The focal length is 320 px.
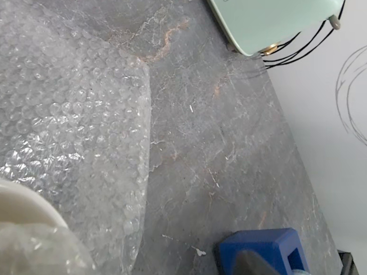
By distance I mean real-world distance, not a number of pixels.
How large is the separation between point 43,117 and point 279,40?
1.313 feet

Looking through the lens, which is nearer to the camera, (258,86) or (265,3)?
(265,3)

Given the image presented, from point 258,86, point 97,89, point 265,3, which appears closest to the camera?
point 97,89

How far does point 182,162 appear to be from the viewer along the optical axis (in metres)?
0.363

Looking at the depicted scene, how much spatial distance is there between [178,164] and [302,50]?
44.7cm

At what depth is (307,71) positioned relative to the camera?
686mm

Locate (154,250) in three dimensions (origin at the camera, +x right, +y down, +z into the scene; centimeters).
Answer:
(-2.9, 9.0, 29.4)

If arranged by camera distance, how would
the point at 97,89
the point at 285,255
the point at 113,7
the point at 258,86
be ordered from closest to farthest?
1. the point at 97,89
2. the point at 113,7
3. the point at 285,255
4. the point at 258,86

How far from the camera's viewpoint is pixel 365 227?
0.695 metres

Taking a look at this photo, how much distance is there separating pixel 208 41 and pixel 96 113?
0.951 ft

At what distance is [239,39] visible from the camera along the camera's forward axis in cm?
52.6

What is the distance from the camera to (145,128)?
1.044 ft

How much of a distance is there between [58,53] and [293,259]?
306 millimetres

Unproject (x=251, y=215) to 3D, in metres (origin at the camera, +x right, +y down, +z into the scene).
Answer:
(0.083, 0.092, 0.472)

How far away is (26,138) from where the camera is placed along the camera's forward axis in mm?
203

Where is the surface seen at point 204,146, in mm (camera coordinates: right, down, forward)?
(22, 8, 411)

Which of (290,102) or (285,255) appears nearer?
(285,255)

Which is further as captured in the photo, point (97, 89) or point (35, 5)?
point (97, 89)

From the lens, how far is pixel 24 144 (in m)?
0.200

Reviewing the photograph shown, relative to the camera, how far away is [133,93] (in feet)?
1.030

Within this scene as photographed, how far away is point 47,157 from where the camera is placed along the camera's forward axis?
214 millimetres

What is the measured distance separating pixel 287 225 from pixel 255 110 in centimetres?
17.6

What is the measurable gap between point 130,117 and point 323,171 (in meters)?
0.516
